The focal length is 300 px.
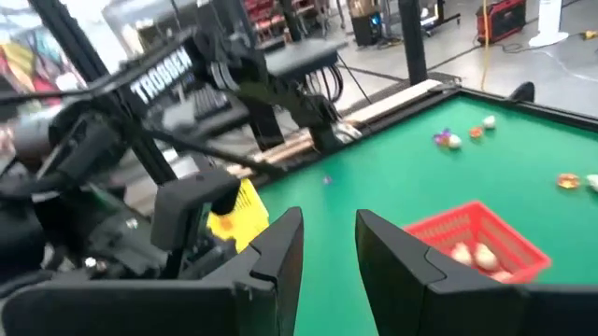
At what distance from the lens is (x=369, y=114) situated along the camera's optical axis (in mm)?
818

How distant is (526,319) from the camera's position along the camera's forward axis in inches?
1.36

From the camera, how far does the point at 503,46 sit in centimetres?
328.8

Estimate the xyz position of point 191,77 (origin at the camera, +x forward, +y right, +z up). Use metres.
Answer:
(0.343, -0.127, 0.104)

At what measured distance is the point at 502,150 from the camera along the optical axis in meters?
0.544

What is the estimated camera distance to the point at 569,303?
34 mm

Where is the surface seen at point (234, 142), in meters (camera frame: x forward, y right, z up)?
(1.141, -0.255, 0.102)

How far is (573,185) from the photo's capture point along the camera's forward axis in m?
0.425

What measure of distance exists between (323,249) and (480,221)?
22.7 cm

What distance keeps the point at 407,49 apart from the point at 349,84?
129.4 cm

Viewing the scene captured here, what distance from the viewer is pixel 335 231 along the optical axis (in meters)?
0.511

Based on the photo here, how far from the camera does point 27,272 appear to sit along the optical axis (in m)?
0.189

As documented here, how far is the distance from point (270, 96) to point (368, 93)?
9.430 ft

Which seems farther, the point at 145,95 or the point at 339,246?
the point at 339,246

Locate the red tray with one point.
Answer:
(488, 241)

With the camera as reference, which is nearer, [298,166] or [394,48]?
[298,166]

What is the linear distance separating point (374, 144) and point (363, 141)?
0.033m

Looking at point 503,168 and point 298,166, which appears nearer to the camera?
point 503,168

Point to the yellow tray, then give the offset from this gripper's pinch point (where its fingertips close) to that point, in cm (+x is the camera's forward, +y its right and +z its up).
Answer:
(241, 214), offset (51.5, -13.7, -7.4)
